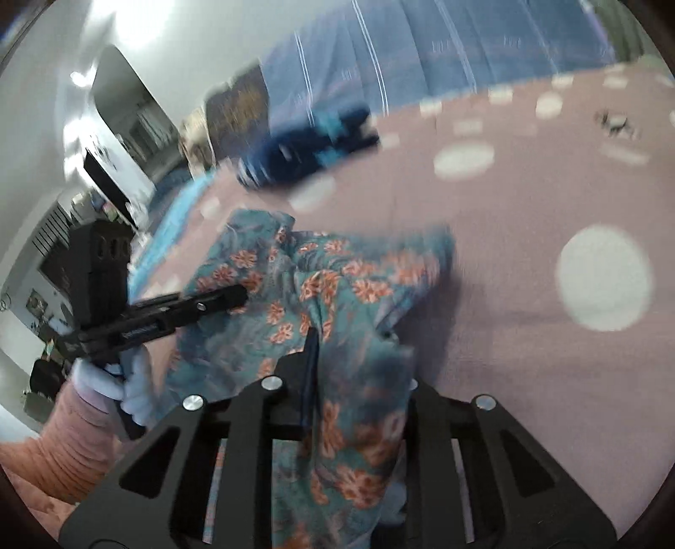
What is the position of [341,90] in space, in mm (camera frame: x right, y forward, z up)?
(14, 795, 661)

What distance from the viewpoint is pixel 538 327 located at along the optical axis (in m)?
0.106

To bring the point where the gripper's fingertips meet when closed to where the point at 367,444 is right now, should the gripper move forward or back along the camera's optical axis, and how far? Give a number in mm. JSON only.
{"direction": "back", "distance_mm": 57}

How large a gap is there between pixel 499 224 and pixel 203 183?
0.928m

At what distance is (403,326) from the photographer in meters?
0.154

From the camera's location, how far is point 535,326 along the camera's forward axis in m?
0.108

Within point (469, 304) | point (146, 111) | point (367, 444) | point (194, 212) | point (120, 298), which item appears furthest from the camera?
point (146, 111)

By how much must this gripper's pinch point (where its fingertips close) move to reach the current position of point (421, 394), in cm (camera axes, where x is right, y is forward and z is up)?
(2.8, -5.1, -0.7)

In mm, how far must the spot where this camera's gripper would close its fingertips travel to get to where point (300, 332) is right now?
42

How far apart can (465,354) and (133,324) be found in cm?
20.9

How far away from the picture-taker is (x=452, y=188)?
0.687ft

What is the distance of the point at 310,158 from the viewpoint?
36.8 centimetres

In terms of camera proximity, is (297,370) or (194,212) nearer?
(297,370)

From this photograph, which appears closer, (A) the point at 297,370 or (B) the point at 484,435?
(B) the point at 484,435

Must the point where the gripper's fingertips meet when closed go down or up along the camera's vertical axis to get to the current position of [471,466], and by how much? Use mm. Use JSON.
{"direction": "down", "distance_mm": 22}

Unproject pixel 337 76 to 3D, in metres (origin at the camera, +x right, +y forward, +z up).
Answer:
(-0.002, 0.785, 0.729)

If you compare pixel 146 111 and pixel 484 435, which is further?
pixel 146 111

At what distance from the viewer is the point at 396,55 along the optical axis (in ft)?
2.101

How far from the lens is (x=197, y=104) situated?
4.291 ft

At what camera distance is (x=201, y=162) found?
4.244 feet

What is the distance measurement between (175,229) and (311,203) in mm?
665

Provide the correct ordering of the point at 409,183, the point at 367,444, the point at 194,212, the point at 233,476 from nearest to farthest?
the point at 233,476 → the point at 367,444 → the point at 409,183 → the point at 194,212

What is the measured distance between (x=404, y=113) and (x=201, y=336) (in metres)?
0.693

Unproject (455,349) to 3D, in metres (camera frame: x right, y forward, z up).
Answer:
(0.065, 0.128, -0.045)

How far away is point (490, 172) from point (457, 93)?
57.4cm

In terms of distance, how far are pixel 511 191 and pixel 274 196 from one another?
0.351m

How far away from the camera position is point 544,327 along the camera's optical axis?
0.103 m
